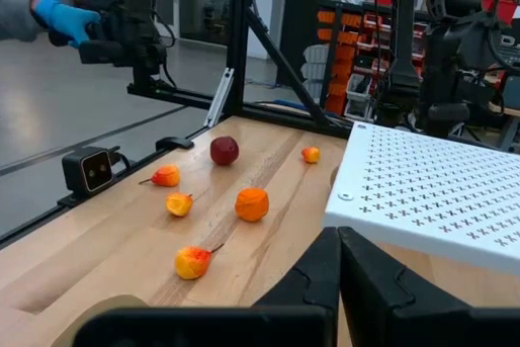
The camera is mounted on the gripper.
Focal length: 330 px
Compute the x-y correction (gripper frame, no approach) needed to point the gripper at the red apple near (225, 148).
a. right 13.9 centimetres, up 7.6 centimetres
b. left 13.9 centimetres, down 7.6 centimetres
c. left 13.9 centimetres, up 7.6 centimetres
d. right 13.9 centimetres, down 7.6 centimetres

b

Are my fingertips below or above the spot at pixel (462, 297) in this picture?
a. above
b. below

a

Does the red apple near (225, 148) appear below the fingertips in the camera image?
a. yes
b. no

b

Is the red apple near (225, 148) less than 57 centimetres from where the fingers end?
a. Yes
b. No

a

